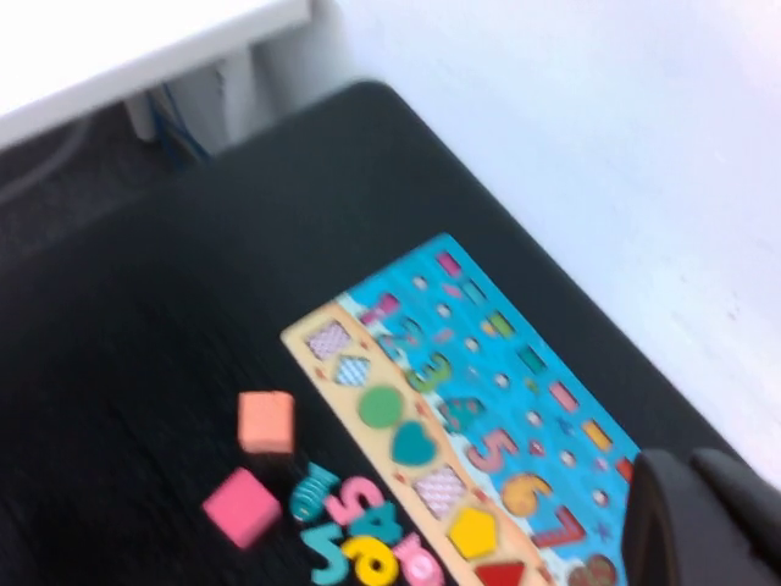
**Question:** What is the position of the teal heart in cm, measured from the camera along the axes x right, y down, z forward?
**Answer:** (2.5, 11.4, 57.1)

